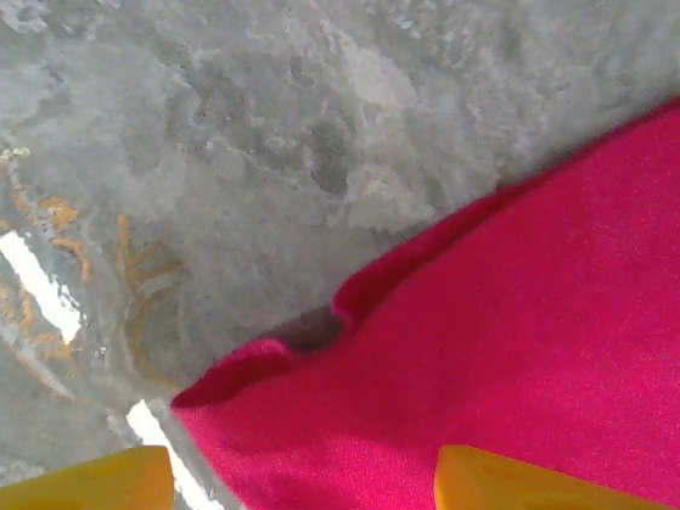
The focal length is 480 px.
Centering the claw on the red cloth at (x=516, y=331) means moving it 48 millimetres to the right and 17 millimetres up.
Counting only the direction the gripper points, the red cloth is ahead of the jaw tips by 26 millimetres.
